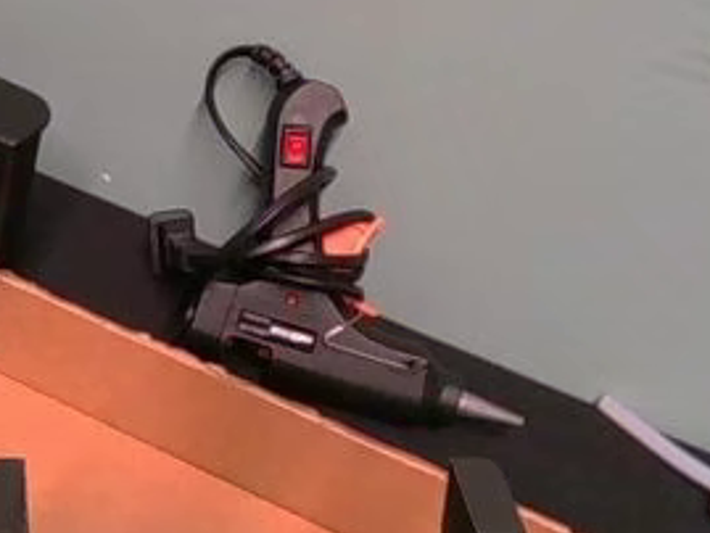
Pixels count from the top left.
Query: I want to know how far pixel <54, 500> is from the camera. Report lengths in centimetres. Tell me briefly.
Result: Pixel <54, 500> sits 30.9 centimetres from the camera.
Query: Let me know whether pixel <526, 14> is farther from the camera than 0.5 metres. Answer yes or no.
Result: no
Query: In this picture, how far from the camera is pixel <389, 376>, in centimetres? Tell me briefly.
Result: Relative to the camera, pixel <389, 376> sits at a depth of 37.3 centimetres.
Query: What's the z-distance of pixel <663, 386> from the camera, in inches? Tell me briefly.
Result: Pixel <663, 386> has a depth from the camera of 16.4 inches.
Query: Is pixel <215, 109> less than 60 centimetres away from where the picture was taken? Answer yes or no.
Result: yes
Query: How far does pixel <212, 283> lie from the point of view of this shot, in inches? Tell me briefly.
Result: Pixel <212, 283> lies at roughly 14.4 inches from the camera.
